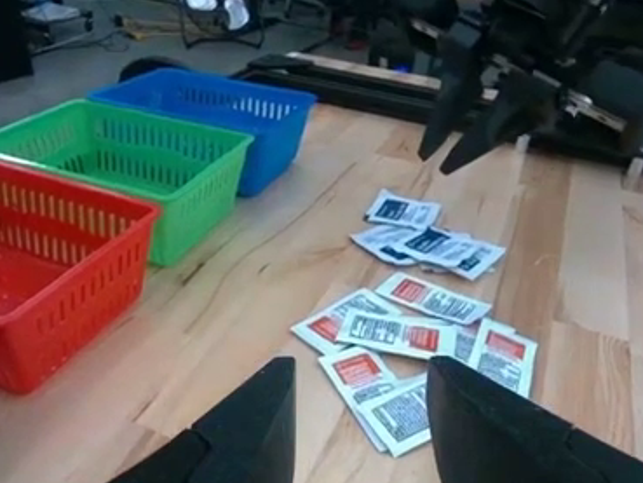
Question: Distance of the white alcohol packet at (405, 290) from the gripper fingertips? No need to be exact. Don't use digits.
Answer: Two hundred forty-six millimetres.

